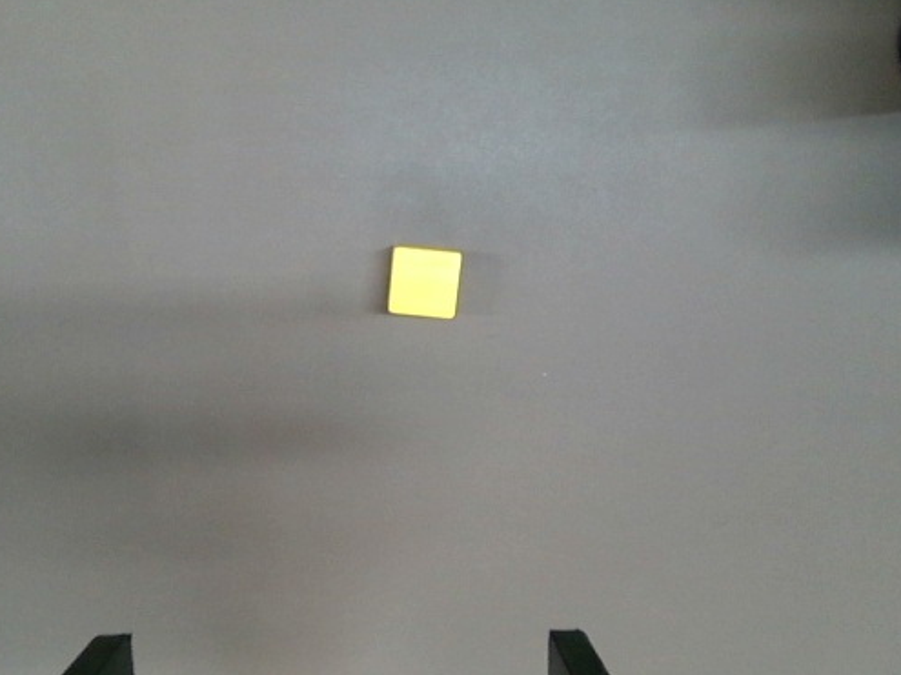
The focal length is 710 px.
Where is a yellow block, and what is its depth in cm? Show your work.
Position in the image: (426, 275)
Endpoints: (390, 279), (457, 285)
Apparent size = sqrt((457 - 390)^2 + (285 - 279)^2) = 67 px
Physical size ≈ 5.0 cm
Distance from the camera = focal length * physical size / apparent size = 710 * 5.0 / 67 = 53.0 cm
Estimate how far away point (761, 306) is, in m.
0.574
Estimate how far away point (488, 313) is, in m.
0.576
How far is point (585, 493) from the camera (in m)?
0.615
